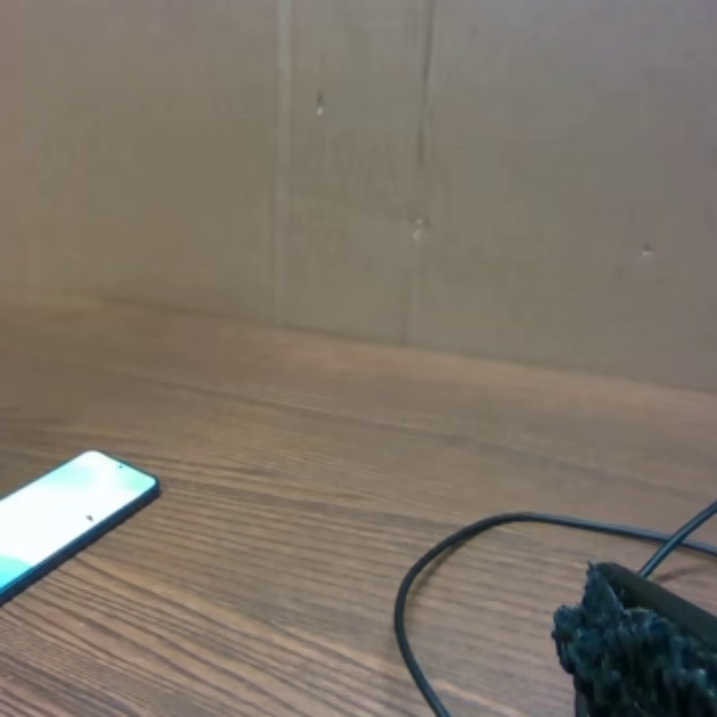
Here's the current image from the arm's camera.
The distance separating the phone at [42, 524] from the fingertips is 34.0cm.
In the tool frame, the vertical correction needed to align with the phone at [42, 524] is 18.8cm down.
